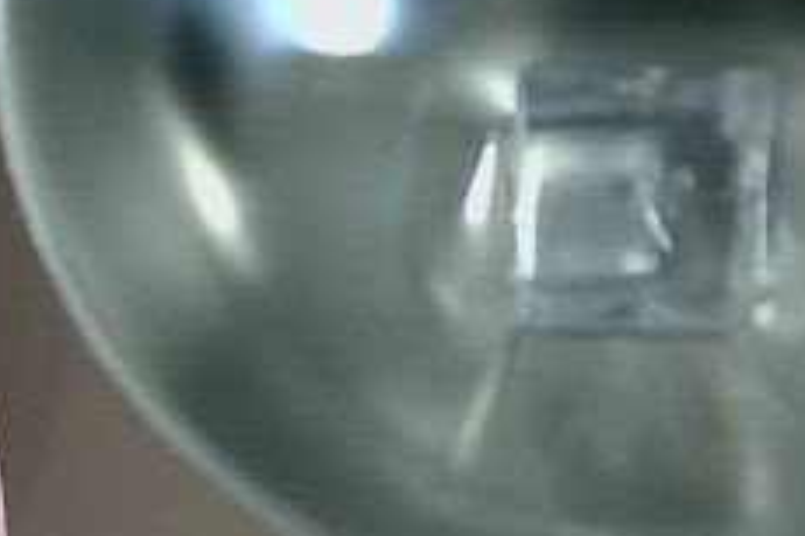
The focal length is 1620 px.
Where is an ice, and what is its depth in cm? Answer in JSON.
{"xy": [642, 166], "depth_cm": 12.9}
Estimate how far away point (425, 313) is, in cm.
12.7
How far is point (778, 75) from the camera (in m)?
0.133
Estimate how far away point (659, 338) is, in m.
0.127
